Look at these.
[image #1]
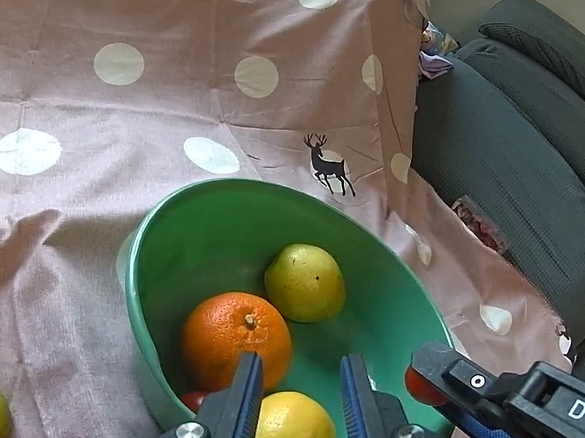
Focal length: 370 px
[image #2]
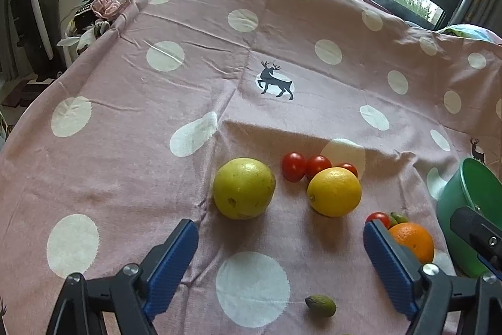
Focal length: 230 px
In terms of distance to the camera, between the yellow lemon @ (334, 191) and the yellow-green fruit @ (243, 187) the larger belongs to the yellow lemon.
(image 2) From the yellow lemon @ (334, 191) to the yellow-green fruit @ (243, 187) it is 0.08 meters.
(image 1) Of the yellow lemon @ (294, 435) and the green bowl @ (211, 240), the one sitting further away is the green bowl.
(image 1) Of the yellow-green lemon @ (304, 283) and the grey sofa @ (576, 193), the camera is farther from the grey sofa.
